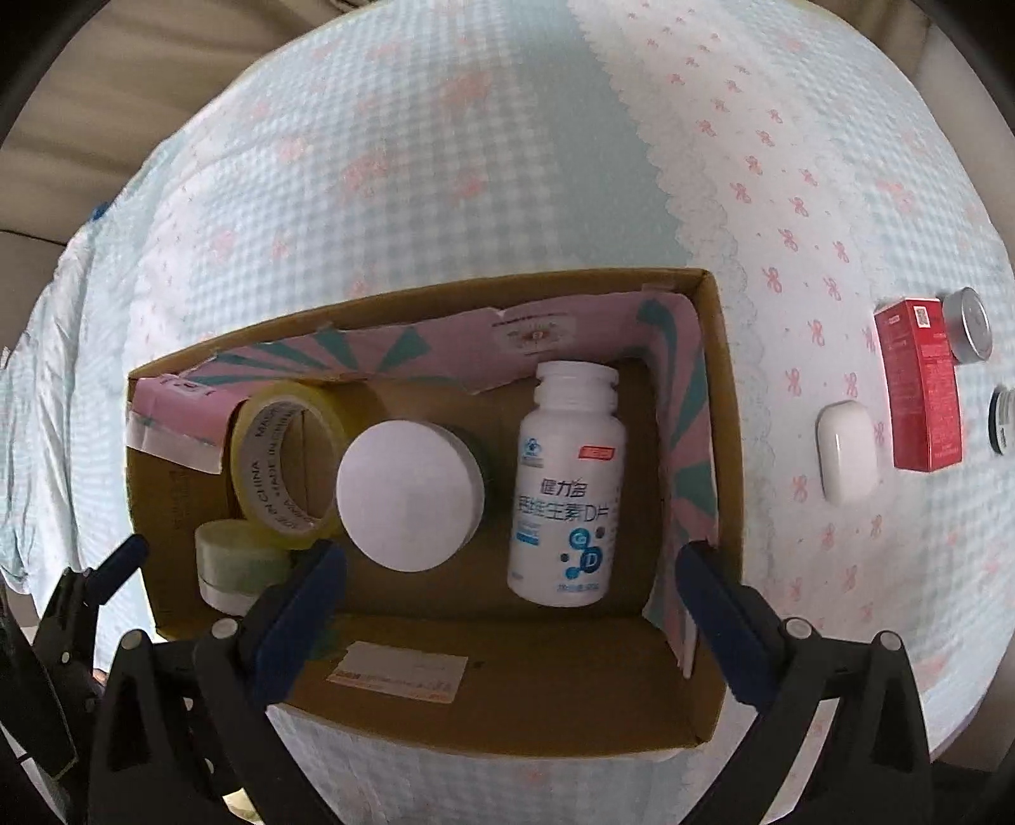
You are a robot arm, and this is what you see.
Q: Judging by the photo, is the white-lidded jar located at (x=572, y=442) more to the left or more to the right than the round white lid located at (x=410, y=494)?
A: Right
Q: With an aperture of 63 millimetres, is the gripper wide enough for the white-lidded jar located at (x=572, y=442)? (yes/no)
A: Yes
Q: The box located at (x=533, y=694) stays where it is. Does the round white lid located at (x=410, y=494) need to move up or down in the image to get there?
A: Down
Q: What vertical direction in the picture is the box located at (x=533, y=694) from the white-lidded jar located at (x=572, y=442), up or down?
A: Down
